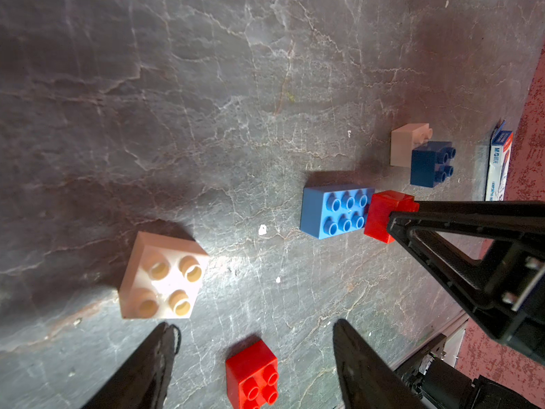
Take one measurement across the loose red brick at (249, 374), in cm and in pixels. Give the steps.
Real size ≈ 3.5 cm
Edges: (226, 376), (278, 373)
Size in pixels = √((278 - 226)² + (376 - 373)²) = 52 px
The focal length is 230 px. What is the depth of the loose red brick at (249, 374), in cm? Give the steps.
Depth = focal length · real size / size in pixels = 230 · 3.5 / 52 = 15.5 cm
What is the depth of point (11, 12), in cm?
7.7
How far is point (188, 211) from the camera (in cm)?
12.5
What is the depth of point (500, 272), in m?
0.128
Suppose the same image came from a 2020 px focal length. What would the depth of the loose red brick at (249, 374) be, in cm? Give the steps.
Depth = focal length · real size / size in pixels = 2020 · 3.5 / 52 = 136.0 cm
